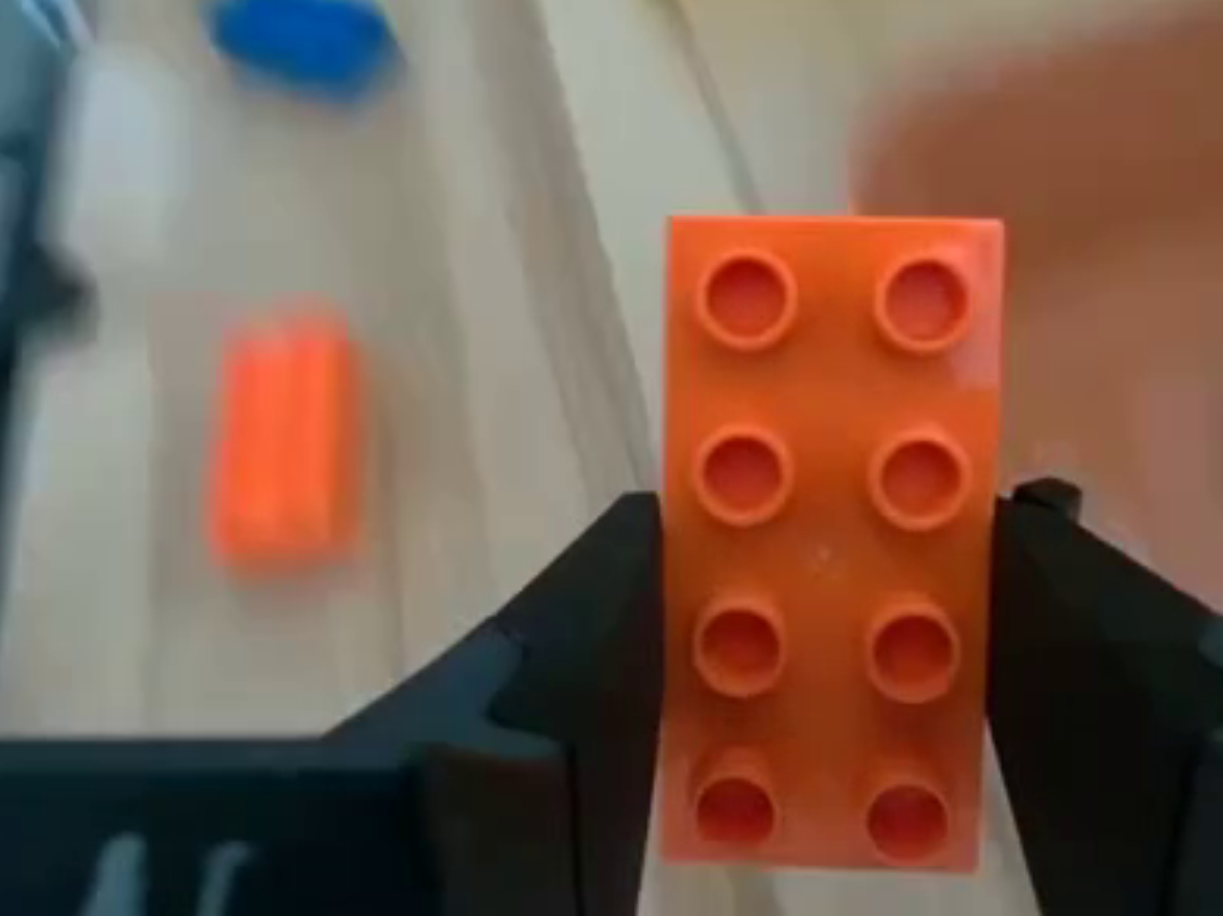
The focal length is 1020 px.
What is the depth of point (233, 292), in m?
0.317
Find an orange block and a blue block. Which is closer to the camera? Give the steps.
Orange block: at (833, 354), depth ≈ 9.4 cm
Blue block: at (298, 23), depth ≈ 35.0 cm
Comparison: 9.4 < 35.0
Closer to the camera: orange block
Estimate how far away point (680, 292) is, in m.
0.095
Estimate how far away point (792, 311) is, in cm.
9.2
